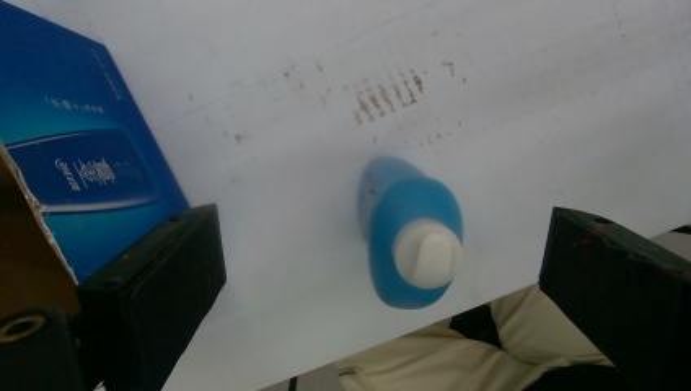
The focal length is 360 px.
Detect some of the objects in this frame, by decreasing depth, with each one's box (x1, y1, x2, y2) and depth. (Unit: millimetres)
blue cardboard box: [0, 2, 189, 282], 231 mm
blue bottle: [359, 156, 463, 310], 178 mm

